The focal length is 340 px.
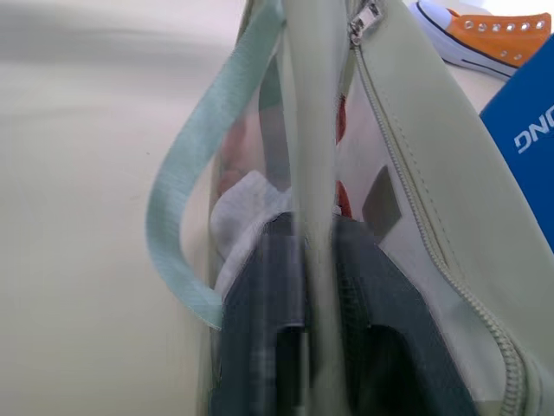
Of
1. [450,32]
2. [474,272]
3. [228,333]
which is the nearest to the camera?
[228,333]

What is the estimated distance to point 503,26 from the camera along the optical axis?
0.466 meters

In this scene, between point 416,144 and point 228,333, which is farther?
point 416,144

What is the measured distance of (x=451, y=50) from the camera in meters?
0.485

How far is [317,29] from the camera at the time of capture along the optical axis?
96mm

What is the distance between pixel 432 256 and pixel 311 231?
0.111 ft

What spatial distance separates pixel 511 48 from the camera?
1.594 feet

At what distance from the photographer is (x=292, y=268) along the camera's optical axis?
0.215ft

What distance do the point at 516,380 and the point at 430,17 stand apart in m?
0.534

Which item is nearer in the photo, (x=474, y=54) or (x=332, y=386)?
(x=332, y=386)

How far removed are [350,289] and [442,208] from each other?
0.156 feet

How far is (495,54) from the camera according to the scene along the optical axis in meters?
0.493

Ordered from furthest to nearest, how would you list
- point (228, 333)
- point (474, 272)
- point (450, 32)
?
point (450, 32) > point (474, 272) > point (228, 333)

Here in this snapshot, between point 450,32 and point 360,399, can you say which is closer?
point 360,399

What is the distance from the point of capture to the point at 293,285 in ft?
0.205

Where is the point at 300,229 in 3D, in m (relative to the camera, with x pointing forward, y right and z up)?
(0.077, 0.006, -0.005)

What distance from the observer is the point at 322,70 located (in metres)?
0.091

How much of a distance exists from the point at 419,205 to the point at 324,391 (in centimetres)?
5.6

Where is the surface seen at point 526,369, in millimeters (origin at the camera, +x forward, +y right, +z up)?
(65, 49, -31)

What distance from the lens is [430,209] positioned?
0.312 feet

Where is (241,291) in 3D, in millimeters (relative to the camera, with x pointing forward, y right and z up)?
(63, -6, -15)

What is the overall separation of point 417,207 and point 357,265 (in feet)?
0.131

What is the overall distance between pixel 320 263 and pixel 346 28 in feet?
0.270
